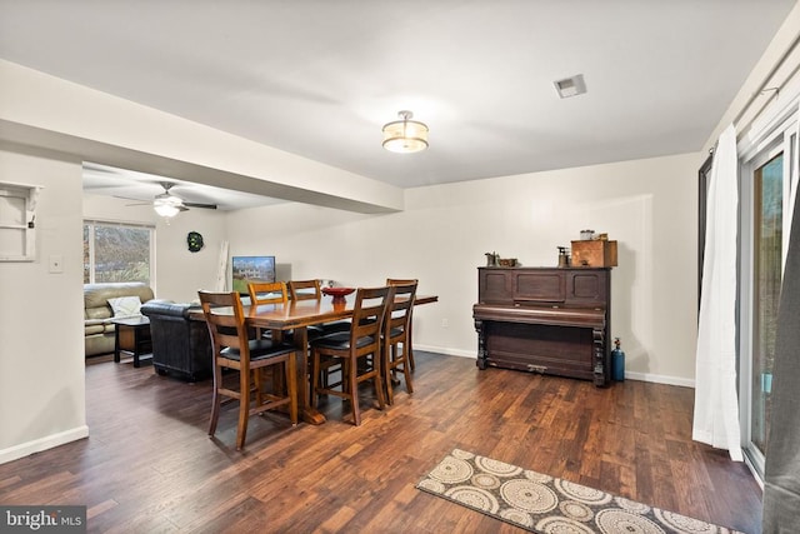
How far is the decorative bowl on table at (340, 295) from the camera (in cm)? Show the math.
Endpoints: (321, 290), (354, 291)
True size ~ 29.2 cm
Apparent size = sqrt((354 - 321)**2 + (291 - 290)**2) = 33 px
Focal length ~ 380 px
Depth = focal length * true size / apparent size = 380 * 29.2 / 33 = 336.2 cm
